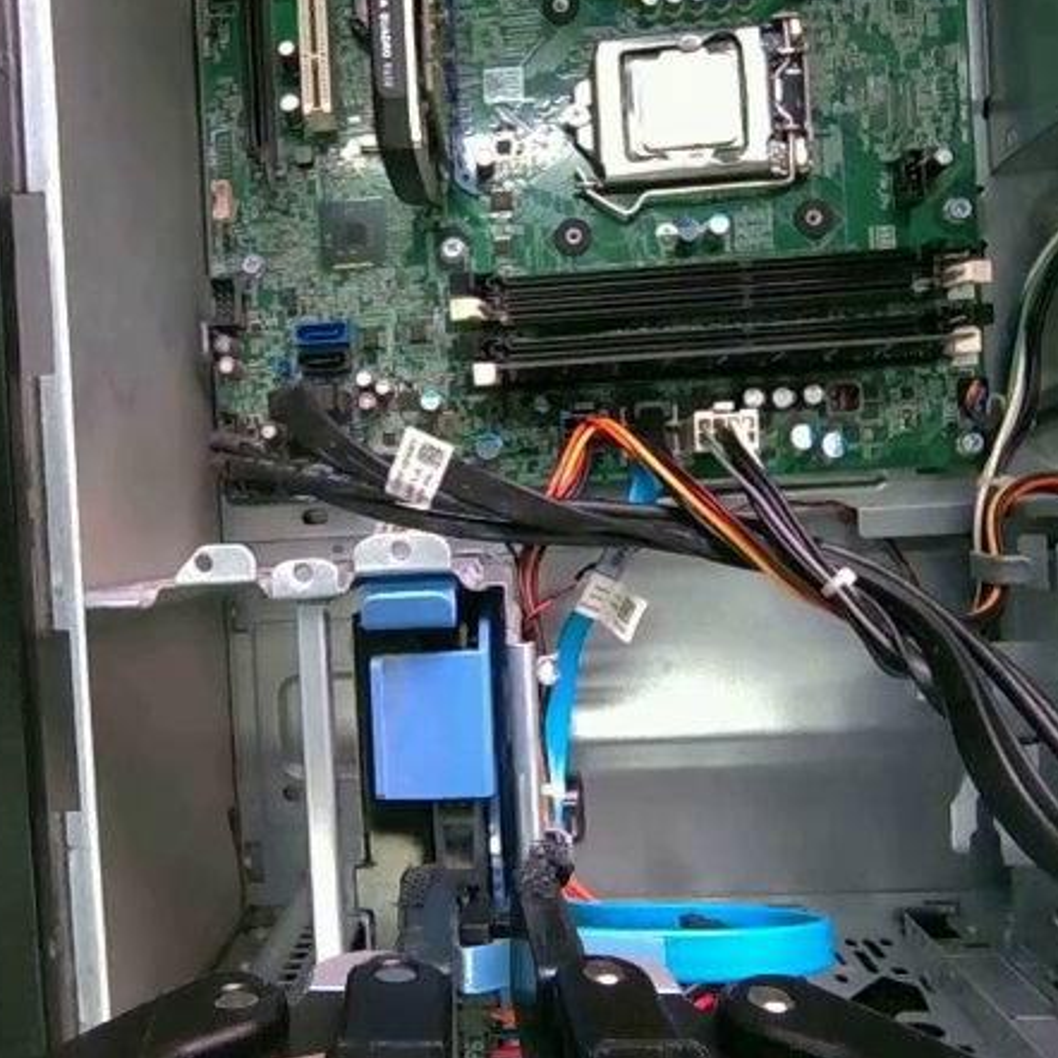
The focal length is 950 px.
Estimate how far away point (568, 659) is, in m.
0.27
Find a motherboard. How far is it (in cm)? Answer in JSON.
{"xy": [527, 190], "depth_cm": 30.3}
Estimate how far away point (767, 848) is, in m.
0.32
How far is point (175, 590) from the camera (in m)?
0.18
